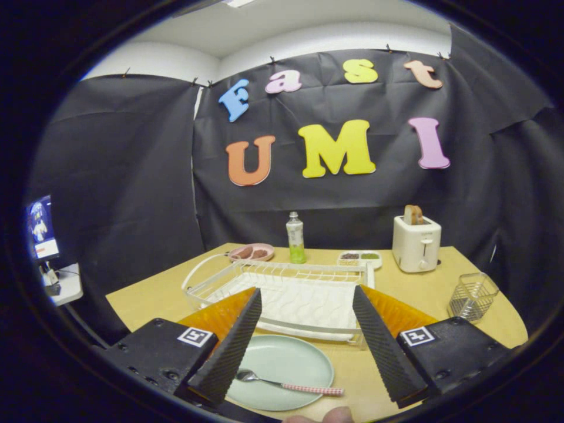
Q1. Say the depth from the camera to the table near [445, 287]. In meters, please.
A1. 0.326 meters

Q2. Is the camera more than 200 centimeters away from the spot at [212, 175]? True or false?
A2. false

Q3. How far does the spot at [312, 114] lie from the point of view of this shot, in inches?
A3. 32.1 inches

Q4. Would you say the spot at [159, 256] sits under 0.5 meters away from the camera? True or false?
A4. false

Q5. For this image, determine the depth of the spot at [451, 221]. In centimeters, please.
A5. 62.8 centimeters

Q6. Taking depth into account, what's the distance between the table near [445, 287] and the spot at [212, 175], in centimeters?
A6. 120.6 centimeters

